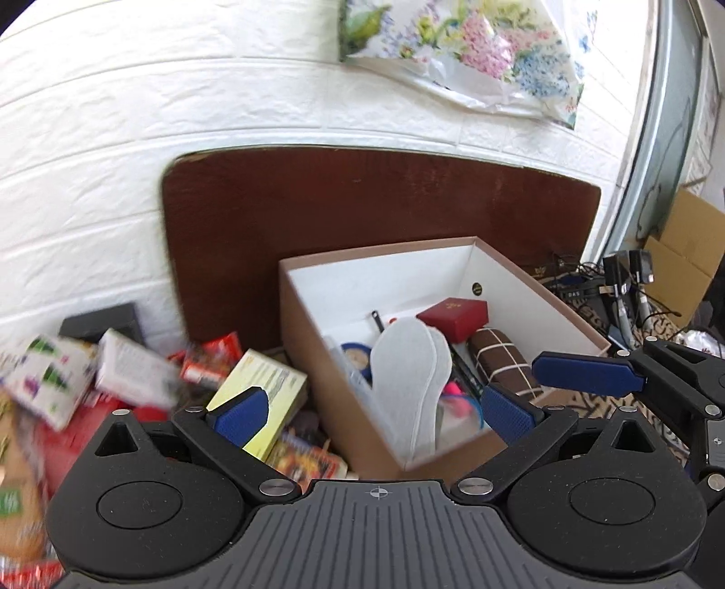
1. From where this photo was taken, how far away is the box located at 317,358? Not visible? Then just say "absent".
29.7 cm or so.
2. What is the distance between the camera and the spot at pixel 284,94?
It's roughly 28.3 cm from the lens.
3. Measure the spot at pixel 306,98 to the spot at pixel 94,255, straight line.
They're about 27.9 cm apart.
